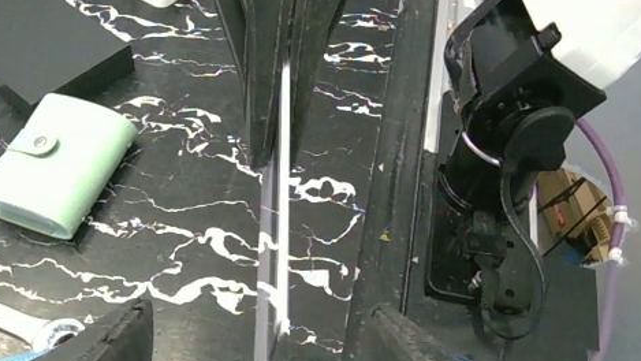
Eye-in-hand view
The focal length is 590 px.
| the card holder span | 107 millimeters |
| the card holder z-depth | 401 millimeters |
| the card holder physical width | 74 millimeters |
